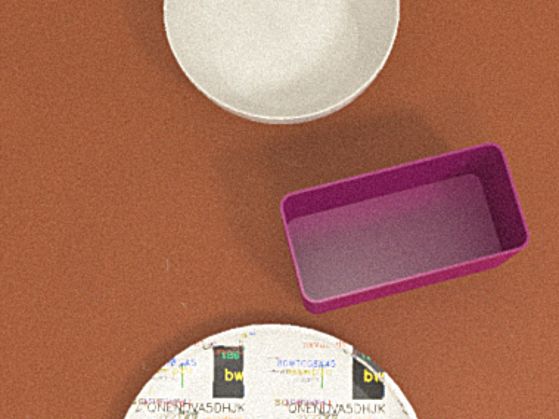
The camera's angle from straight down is 13 deg.
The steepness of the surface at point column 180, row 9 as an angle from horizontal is 67 deg.
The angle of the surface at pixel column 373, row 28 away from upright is 36 deg.
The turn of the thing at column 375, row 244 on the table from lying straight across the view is 14 deg.
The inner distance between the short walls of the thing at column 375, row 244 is 14 cm.
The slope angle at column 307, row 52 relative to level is 0 deg.
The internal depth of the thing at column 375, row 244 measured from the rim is 7 cm.
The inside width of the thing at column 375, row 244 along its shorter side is 7 cm.
